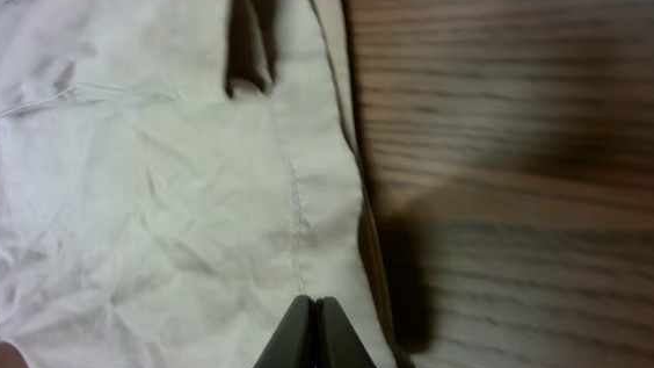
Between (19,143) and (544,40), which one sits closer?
(544,40)

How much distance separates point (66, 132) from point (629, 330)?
270 millimetres

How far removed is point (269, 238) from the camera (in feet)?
0.52

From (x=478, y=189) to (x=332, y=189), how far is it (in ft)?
0.17

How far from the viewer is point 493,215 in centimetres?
12.0

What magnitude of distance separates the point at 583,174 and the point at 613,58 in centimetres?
3.1

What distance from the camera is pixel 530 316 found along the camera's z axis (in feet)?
0.40

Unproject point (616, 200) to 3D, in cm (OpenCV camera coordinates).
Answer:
(7.8, 0.4, 10.4)

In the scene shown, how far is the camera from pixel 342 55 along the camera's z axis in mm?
131

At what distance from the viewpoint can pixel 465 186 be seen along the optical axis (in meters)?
0.12

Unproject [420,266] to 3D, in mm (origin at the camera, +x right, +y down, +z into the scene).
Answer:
(33, 29, 136)

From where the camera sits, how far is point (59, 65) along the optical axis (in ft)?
0.68

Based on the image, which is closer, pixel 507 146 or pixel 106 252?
pixel 507 146

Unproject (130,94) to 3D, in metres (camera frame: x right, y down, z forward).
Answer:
(-0.098, -0.044, 0.183)

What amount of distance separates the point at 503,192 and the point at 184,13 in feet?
0.47

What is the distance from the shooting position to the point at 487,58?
0.11m

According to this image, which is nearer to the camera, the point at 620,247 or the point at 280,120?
the point at 620,247

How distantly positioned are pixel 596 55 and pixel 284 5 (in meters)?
0.10

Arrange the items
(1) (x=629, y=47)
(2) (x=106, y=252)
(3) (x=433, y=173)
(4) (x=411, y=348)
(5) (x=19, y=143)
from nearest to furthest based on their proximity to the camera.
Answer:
(1) (x=629, y=47), (3) (x=433, y=173), (4) (x=411, y=348), (2) (x=106, y=252), (5) (x=19, y=143)

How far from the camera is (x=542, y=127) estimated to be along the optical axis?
0.352ft

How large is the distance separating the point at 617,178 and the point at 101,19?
8.84 inches

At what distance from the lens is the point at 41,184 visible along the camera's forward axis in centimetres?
23.4

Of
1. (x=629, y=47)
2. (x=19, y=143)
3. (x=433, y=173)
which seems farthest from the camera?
(x=19, y=143)
